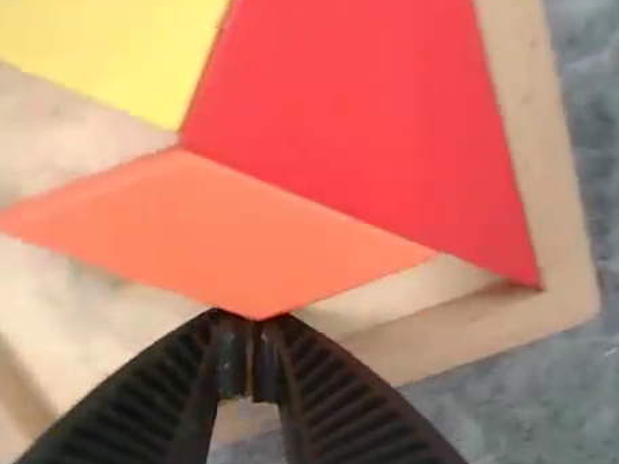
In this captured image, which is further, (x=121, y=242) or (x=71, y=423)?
(x=121, y=242)

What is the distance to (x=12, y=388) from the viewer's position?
0.130 metres

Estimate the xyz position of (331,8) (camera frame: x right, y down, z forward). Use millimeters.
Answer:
(4, -37, 101)

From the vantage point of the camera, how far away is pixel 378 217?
11.6 centimetres

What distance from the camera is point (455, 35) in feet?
0.349

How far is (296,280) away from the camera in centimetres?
12.0

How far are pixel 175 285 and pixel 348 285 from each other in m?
0.034

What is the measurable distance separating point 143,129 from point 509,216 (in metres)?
0.072

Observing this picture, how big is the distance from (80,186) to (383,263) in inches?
2.29

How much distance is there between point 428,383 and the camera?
0.143 m

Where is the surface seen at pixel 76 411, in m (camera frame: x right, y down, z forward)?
(-0.035, 0.027, 0.092)

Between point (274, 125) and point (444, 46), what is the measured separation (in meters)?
0.032

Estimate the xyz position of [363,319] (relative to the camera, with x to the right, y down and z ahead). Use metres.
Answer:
(0.012, 0.019, 0.136)

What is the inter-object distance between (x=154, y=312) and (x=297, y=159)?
0.048 meters

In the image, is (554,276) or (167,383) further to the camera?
(554,276)

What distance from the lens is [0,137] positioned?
0.112 metres

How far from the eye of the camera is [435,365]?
0.133 m

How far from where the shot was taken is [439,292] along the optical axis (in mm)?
134

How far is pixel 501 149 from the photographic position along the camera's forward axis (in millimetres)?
116

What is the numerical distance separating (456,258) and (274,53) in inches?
2.32

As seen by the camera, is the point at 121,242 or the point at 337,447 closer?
the point at 337,447
